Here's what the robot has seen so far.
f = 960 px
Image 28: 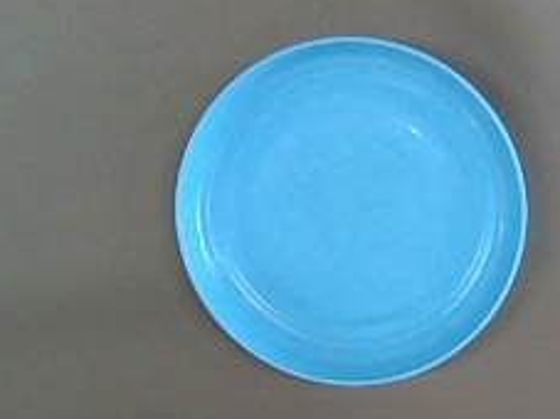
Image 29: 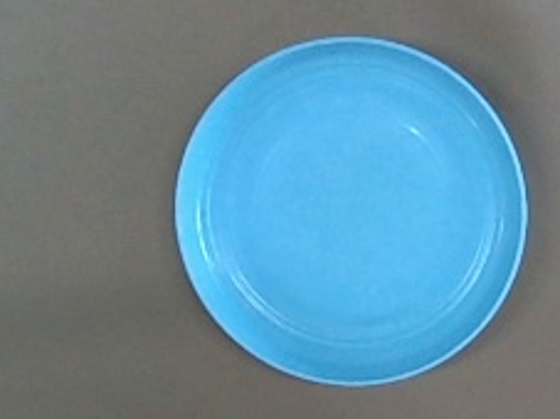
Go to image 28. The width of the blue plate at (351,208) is 8 inches.
